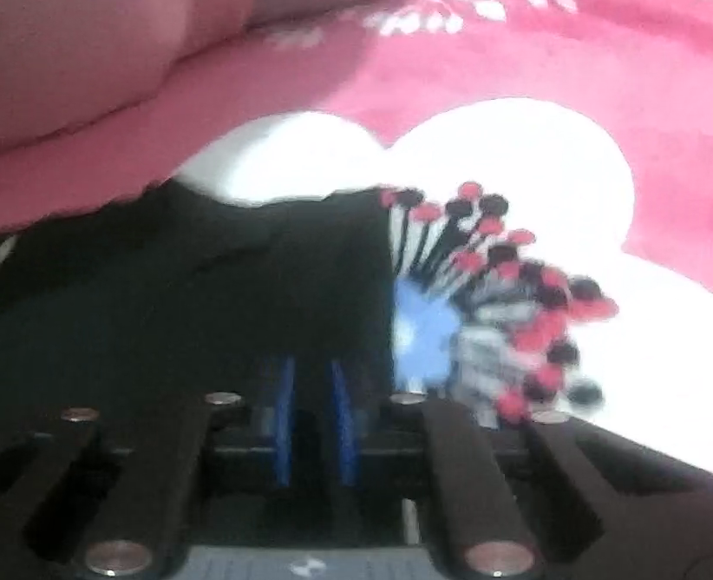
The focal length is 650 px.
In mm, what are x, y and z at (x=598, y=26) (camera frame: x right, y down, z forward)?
(126, -131, 295)

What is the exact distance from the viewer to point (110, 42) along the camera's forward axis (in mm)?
240

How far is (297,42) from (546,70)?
0.135 m

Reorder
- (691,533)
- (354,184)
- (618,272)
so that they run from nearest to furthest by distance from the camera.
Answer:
(691,533), (618,272), (354,184)

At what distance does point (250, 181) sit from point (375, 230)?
6.5cm

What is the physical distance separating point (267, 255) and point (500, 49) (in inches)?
6.29

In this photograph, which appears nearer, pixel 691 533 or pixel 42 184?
pixel 691 533

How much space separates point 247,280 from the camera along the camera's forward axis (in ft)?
0.722

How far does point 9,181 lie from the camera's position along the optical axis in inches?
11.54

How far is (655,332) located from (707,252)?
4.0 centimetres

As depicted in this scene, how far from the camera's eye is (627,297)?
19.3 cm

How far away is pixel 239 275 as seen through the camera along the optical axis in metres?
0.222

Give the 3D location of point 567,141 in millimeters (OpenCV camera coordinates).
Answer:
(85, -57, 243)

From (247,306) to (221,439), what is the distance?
123mm

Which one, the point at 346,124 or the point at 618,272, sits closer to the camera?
the point at 618,272

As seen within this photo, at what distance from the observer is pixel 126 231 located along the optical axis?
0.249 meters

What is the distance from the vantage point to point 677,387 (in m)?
0.169

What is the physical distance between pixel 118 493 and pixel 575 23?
31.5 centimetres

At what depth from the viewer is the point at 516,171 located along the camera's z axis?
0.779 ft

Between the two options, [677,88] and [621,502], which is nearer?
[621,502]

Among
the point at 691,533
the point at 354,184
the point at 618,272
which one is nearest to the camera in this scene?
the point at 691,533

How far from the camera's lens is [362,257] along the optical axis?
218 mm

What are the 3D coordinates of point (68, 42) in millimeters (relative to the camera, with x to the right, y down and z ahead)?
(-115, -98, 227)
